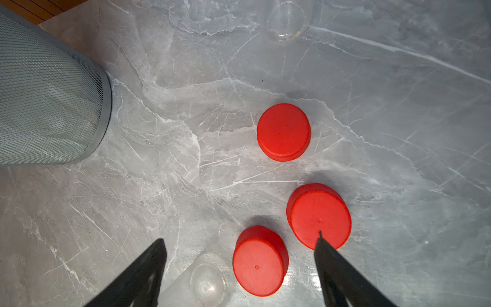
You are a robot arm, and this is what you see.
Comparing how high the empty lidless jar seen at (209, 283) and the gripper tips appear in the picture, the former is lower.
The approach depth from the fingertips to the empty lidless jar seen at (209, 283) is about 8.3 centimetres.
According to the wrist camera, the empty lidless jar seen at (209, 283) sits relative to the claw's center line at 19.0 centimetres down.
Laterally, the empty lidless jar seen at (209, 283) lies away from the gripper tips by 4.7 centimetres to the left.
